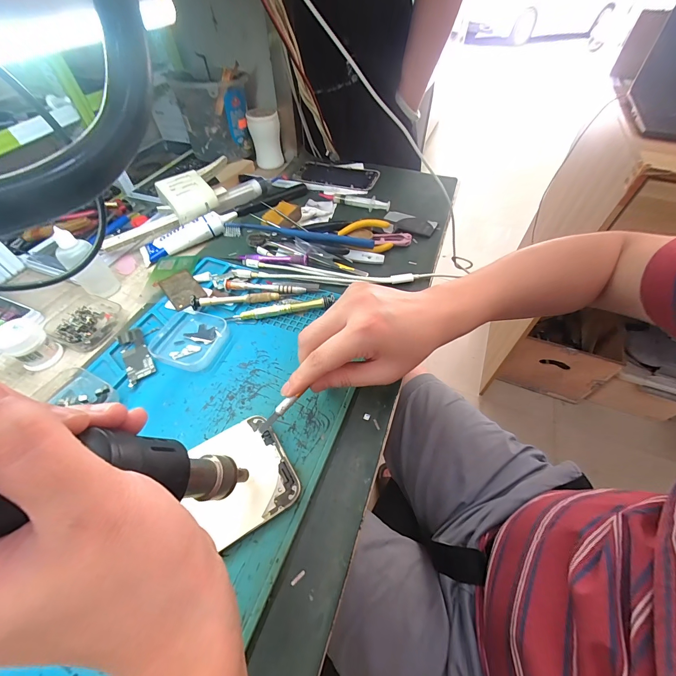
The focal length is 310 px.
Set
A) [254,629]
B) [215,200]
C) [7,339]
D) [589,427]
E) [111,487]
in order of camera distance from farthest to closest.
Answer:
[589,427] → [215,200] → [7,339] → [254,629] → [111,487]

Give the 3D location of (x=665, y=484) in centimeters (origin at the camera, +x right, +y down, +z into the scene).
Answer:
(93.2, 41.7, 88.0)

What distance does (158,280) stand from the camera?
1.232 ft

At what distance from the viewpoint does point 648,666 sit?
0.635ft

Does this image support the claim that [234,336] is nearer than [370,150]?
Yes

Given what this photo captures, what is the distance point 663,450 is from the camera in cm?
94.8

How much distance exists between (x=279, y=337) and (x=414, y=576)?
12.87 inches

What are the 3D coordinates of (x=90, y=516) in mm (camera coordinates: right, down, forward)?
(-80, 57, 100)

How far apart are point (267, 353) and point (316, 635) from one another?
21.6cm

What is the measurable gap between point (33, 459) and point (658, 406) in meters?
1.451

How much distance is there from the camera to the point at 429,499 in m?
0.475

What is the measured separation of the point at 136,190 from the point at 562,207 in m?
1.110

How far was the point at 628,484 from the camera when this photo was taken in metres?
0.897

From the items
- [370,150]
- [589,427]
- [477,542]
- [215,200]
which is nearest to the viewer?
[477,542]

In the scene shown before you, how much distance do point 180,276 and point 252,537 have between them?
29.6 cm

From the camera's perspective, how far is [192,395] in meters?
0.285

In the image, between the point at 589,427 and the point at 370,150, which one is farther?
the point at 589,427

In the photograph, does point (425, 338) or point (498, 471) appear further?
point (498, 471)

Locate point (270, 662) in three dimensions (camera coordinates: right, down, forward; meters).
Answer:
(-0.039, 0.189, 0.180)

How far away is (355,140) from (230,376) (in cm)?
53.9

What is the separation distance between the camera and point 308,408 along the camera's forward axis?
0.903 feet

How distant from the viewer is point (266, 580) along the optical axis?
20.0 centimetres

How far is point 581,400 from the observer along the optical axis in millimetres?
1072
